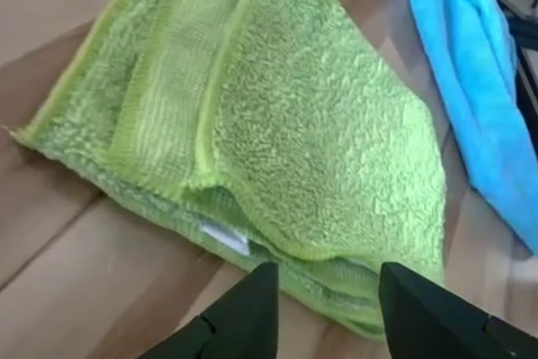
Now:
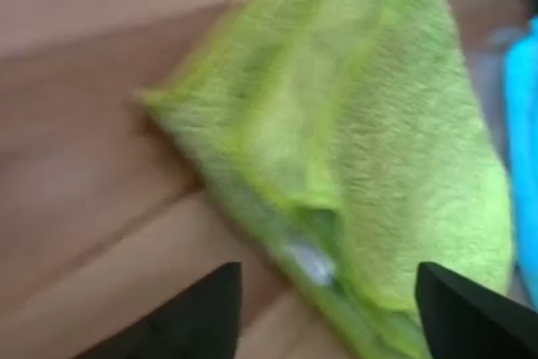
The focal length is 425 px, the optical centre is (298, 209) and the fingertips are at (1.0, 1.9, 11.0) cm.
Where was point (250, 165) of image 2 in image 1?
[133, 168]
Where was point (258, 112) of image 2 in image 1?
[131, 118]
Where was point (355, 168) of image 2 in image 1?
[253, 142]
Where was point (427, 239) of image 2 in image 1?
[351, 187]
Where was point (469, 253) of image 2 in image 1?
[400, 189]
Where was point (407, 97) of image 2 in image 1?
[294, 63]
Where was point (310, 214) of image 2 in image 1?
[205, 194]
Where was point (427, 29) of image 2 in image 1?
out of view
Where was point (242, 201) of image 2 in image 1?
[141, 200]
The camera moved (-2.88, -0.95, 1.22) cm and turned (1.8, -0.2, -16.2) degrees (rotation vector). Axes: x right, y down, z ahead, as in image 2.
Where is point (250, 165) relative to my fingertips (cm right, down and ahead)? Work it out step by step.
Match in image 1: (133, 168)
Lens distortion: small
Without the rotation = (133, 168) rotated by (-1.8, 0.2, 16.2) degrees = (151, 137)
Disparity in x = 151 − 250 = -99 px
Pixels from centre = 151 − 298 = -147 px
Depth = (focal length × move right − pixels from centre × move ahead) ÷ disparity = (425 × (-2.88) − (-147) × 1.22) ÷ (-99) = (-1224 − (-179.34)) ÷ (-99) = -1044.66 ÷ (-99) = 10.6 cm
Right of the camera = (x − centre x) × depth ÷ focal length = (250 − 298) × 10.6 ÷ 425 = -1.2 cm
Down from the camera = (y − centre y) × depth ÷ focal length = (165 − 209) × 10.6 ÷ 425 = -1.1 cm
Offset = (right, down, depth) − fingertips = (-1.2, -1.1, 10.6) − (1.0, 1.9, 11.0) = (-2.2, -3.0, -0.4) cm
Between the fingers? no
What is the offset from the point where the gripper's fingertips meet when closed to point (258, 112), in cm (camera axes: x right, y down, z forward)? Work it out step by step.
Match in image 1: (131, 118)
Lens distortion: small
Without the rotation = (131, 118) rotated by (-1.8, 0.2, 16.2) degrees = (164, 90)
Disparity in x = 164 − 258 = -94 px
Pixels from centre = 164 − 298 = -134 px
Depth = (focal length × move right − pixels from centre × move ahead) ÷ disparity = (425 × (-2.88) − (-134) × 1.22) ÷ (-94) = (-1224 − (-163.48)) ÷ (-94) = -1060.52 ÷ (-94) = 11.3 cm
Right of the camera = (x − centre x) × depth ÷ focal length = (258 − 298) × 11.3 ÷ 425 = -1.1 cm
Down from the camera = (y − centre y) × depth ÷ focal length = (112 − 209) × 11.3 ÷ 425 = -2.6 cm
Offset = (right, down, depth) − fingertips = (-1.1, -2.6, 11.3) − (1.0, 1.9, 11.0) = (-2.1, -4.5, 0.3) cm
Between the fingers? no
